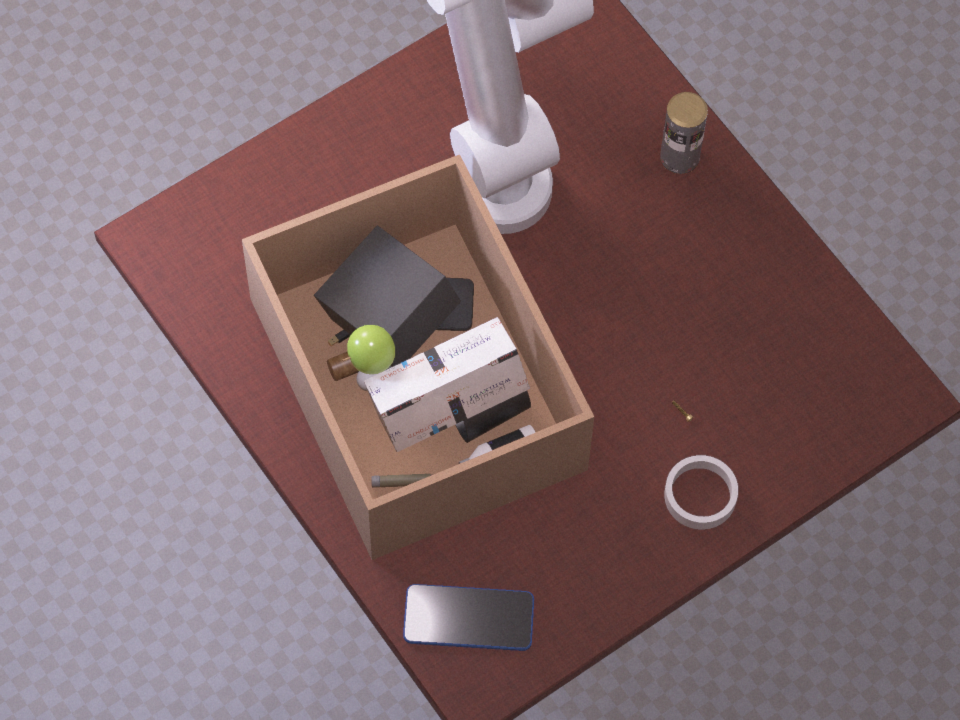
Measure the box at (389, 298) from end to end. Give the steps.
True span ≈ 14.4 cm
Opposite edges: (346, 260), (430, 335)
Span in the image = sqrt((430 - 346)^2 + (335 - 260)^2) = 113 px
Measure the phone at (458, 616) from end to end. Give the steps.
True span ≈ 15.8 cm
Opposite edges: (405, 613), (532, 621)
Span in the image = sqrt((532 - 405)^2 + (621 - 613)^2) = 127 px
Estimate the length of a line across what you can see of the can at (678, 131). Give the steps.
True span ≈ 5.1 cm
Opposite edges: (664, 129), (703, 136)
Span in the image = sqrt((703 - 664)^2 + (136 - 129)^2) = 40 px
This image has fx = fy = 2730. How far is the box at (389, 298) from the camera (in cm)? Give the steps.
Distance from the camera = focal length * true span / span in the image = 2730 * 14.4 / 113 = 347.9 cm
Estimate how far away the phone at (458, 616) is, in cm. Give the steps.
Distance from the camera = focal length * true span / span in the image = 2730 * 15.8 / 127 = 339.6 cm
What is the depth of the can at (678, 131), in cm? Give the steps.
Distance from the camera = focal length * true span / span in the image = 2730 * 5.1 / 40 = 348.1 cm
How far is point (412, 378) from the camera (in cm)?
338.0
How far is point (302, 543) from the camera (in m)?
4.222
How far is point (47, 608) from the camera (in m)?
4.172
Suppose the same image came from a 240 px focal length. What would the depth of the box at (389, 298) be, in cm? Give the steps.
Distance from the camera = focal length * true span / span in the image = 240 * 14.4 / 113 = 30.6 cm
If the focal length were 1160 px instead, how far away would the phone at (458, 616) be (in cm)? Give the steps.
Distance from the camera = focal length * true span / span in the image = 1160 * 15.8 / 127 = 144.3 cm
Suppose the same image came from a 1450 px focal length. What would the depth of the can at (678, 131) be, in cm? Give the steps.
Distance from the camera = focal length * true span / span in the image = 1450 * 5.1 / 40 = 184.9 cm
